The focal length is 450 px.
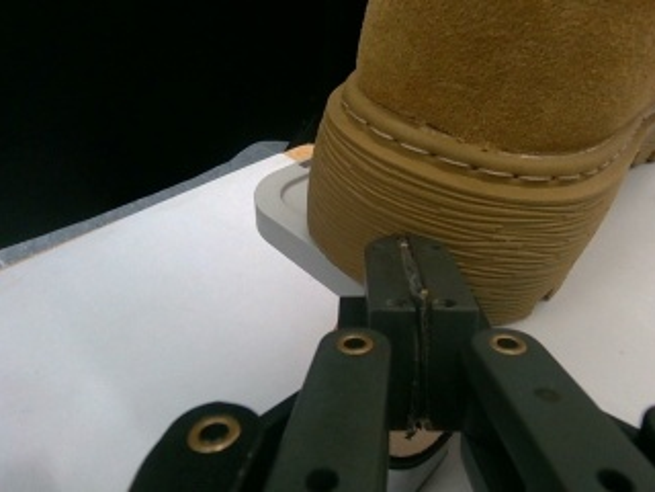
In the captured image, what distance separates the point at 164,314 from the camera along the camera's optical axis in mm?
347

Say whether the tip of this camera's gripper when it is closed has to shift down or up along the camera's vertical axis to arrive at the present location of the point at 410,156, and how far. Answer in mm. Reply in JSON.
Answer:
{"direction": "up", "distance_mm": 28}

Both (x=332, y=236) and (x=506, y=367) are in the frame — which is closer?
(x=506, y=367)

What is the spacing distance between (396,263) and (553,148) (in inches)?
1.91

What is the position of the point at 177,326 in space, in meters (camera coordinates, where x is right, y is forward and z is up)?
(-0.110, 0.337, -0.060)

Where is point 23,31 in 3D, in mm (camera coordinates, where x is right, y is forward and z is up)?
(-467, 724, 331)

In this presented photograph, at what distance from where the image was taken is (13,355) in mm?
319

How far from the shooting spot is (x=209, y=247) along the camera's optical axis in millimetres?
407

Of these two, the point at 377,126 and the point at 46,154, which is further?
the point at 46,154

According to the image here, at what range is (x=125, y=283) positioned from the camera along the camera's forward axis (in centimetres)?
37.2

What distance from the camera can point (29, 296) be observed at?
363mm

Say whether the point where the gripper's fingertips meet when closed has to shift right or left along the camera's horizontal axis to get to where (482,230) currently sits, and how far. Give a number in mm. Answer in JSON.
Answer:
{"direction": "right", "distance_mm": 17}

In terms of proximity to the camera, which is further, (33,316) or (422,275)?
(33,316)

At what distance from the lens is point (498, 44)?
0.090 m

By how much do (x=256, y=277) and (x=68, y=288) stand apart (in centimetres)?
14.7

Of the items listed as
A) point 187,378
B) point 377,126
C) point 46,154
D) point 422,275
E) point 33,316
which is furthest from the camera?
point 46,154

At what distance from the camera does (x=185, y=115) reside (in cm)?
107.3

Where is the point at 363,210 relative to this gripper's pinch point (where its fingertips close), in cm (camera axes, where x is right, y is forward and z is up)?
(-0.9, 0.4, 1.6)

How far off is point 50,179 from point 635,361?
0.926 meters

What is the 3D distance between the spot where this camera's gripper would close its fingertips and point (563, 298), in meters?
0.058

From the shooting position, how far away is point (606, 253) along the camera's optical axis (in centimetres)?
14.5

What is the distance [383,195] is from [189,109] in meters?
1.067

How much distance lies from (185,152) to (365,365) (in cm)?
114.3

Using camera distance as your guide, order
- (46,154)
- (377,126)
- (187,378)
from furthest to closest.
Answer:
1. (46,154)
2. (187,378)
3. (377,126)

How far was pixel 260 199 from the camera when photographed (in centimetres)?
16.4

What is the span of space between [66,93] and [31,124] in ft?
0.262

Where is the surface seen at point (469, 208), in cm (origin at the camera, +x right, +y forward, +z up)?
(3.4, 10.3, 0.9)
